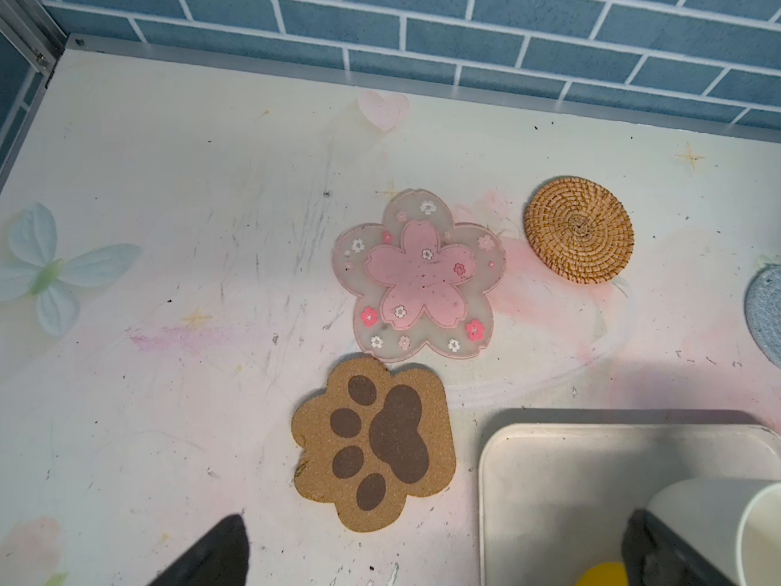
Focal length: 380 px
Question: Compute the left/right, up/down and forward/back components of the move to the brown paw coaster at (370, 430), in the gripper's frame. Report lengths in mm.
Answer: 48 millimetres left, 130 millimetres down and 166 millimetres forward

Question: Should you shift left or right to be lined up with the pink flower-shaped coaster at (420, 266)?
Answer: Left

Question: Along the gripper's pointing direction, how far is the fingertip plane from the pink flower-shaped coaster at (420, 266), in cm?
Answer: 26.2 centimetres

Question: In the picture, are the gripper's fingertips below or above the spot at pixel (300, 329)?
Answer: Below

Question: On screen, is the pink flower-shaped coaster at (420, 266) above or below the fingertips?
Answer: Above

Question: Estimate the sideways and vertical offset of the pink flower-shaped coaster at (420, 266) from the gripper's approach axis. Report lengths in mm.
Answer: 10 millimetres left and 41 millimetres down

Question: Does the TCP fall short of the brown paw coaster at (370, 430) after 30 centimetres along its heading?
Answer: No

